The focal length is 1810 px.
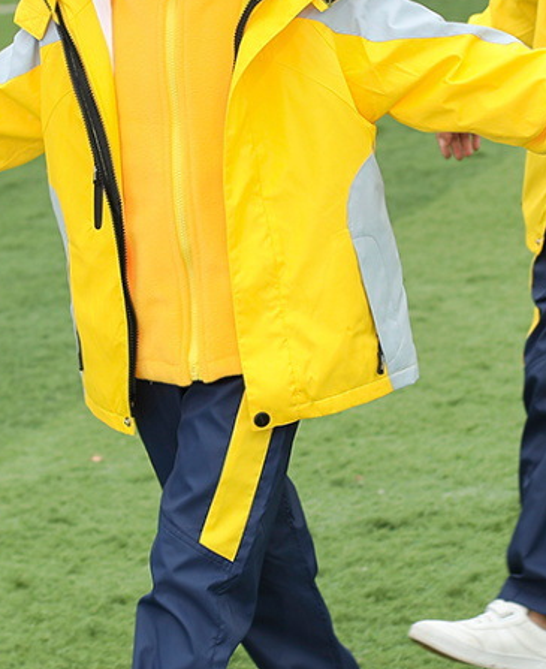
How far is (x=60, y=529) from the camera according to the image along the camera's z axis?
3888mm

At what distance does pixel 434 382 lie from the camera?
15.1ft

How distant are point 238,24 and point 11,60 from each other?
378 millimetres

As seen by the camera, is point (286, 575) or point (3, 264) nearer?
point (286, 575)

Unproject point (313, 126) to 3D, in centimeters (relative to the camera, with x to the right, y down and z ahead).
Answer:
(6, -29, 253)

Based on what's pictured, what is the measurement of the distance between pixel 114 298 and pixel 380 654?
3.36 ft

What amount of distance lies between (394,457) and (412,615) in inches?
29.4

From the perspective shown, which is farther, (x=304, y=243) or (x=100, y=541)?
(x=100, y=541)

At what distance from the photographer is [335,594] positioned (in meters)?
3.52

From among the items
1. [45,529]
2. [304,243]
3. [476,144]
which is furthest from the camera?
[45,529]

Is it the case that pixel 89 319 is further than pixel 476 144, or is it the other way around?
pixel 476 144

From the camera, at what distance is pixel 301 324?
253cm

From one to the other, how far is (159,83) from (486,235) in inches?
133

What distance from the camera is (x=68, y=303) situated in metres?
5.42

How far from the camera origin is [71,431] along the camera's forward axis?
14.6 feet

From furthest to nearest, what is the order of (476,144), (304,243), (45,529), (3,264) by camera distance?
(3,264) > (45,529) > (476,144) > (304,243)

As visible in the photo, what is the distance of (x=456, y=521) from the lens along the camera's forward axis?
380 cm

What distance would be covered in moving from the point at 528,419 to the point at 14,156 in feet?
3.30

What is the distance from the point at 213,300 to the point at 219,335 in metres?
0.05

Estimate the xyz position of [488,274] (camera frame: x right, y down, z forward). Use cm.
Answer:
(65, -18, 544)

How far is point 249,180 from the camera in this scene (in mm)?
2495

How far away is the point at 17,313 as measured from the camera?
538 centimetres

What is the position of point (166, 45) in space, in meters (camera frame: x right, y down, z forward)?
(-0.15, -0.41, 2.53)
